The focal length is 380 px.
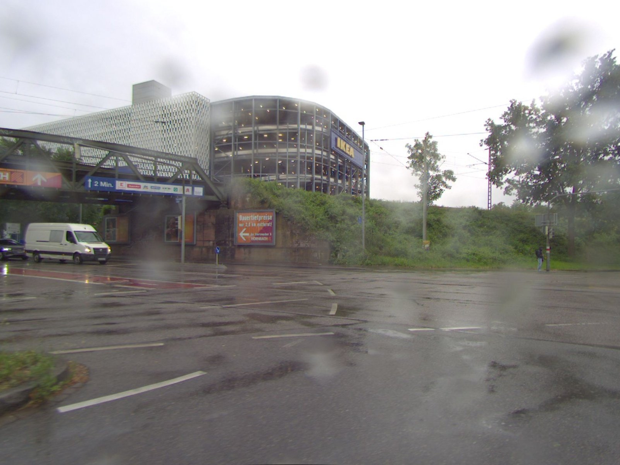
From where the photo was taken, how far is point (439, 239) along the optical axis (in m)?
36.0

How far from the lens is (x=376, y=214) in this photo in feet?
114

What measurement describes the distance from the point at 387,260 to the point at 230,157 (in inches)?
2092

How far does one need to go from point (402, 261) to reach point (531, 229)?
2956cm

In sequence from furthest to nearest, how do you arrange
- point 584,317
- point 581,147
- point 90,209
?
1. point 90,209
2. point 581,147
3. point 584,317

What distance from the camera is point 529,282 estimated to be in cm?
1507

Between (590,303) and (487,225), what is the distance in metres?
37.6

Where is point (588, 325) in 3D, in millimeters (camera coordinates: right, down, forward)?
(5268, 1691, 7453)

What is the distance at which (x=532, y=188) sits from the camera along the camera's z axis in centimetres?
4573

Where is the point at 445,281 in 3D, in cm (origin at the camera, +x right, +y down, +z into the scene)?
(531, 184, 1521)

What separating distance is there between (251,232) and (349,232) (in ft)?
26.3

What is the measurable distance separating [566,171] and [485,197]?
42.7ft

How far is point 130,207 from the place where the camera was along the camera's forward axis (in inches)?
1531

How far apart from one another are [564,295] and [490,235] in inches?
1288

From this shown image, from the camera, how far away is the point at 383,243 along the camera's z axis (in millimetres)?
29737

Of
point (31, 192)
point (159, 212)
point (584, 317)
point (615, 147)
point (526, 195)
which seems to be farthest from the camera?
point (526, 195)

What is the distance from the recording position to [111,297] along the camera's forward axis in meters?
9.77

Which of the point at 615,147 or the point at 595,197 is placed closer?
the point at 595,197

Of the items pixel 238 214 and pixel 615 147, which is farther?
pixel 615 147

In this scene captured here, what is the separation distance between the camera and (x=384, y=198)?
42.9 m

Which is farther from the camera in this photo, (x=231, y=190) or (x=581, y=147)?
(x=581, y=147)

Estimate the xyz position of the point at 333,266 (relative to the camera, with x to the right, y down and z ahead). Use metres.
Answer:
(1.56, 2.18, 25.36)

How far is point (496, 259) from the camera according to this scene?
1258 inches
